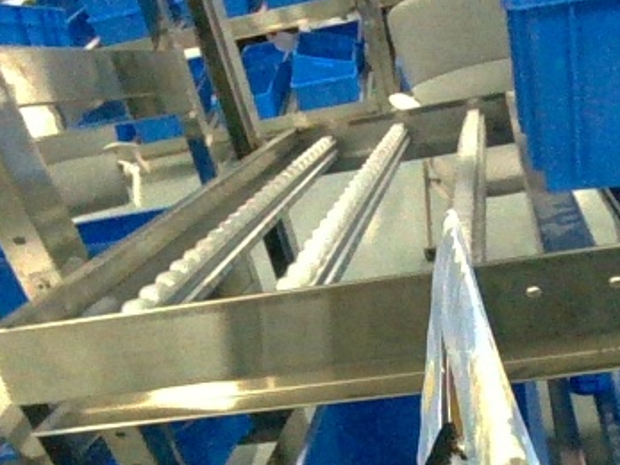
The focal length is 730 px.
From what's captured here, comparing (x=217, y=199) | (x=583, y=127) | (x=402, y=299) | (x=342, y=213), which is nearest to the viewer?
(x=402, y=299)

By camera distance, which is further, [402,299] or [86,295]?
[86,295]

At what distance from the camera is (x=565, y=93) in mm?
608

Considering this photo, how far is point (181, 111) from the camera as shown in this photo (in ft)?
4.13

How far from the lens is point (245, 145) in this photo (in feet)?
4.19

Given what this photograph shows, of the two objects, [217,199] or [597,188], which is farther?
[217,199]

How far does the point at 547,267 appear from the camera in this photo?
0.50m

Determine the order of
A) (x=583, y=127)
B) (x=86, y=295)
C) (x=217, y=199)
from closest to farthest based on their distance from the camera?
(x=583, y=127), (x=86, y=295), (x=217, y=199)

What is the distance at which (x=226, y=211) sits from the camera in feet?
3.46

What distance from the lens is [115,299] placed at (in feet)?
2.52

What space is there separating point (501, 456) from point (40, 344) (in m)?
0.58

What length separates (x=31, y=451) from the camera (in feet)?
2.69

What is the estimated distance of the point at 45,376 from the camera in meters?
0.62

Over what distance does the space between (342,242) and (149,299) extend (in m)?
0.22

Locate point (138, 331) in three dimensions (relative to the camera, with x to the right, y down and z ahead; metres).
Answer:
(-0.135, 0.080, 0.591)

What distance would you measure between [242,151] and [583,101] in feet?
2.47

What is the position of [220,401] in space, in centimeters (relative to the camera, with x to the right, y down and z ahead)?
(-7.3, 14.1, 60.4)

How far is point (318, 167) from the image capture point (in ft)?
4.16

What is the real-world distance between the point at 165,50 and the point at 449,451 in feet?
4.05

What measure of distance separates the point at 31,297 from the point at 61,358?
0.420 feet

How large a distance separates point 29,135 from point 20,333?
22.1 centimetres

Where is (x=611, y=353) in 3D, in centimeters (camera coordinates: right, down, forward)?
(22.5, 9.0, 50.9)
